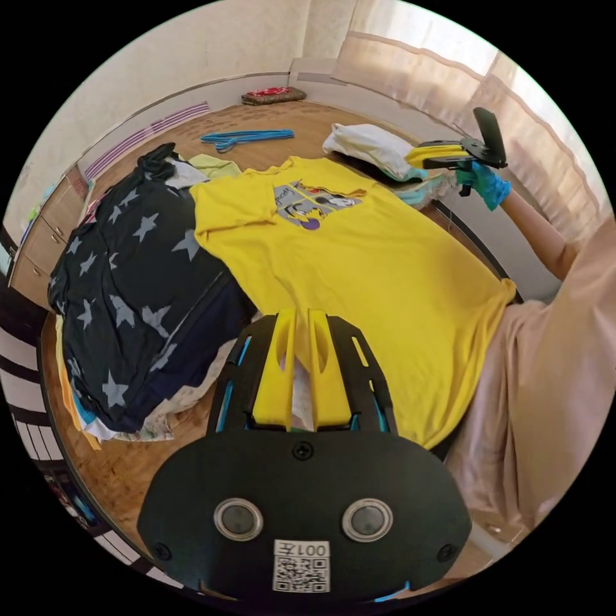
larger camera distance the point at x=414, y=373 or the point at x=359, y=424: the point at x=414, y=373
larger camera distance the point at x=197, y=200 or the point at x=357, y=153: the point at x=357, y=153
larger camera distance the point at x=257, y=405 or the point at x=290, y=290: the point at x=290, y=290
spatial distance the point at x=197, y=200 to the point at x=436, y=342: 0.559 m
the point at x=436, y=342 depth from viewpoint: 0.235 m
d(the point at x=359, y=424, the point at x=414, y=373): 0.198 m
